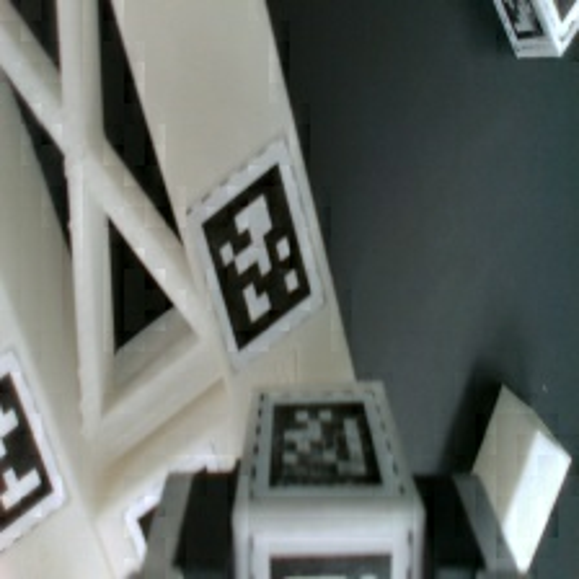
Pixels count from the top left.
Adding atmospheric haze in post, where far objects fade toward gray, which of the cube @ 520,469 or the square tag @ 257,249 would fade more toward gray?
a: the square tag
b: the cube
b: the cube

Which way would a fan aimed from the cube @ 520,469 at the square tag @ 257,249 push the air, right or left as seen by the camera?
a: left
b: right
a: left

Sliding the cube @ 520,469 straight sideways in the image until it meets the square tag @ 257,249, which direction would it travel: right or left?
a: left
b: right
a: left

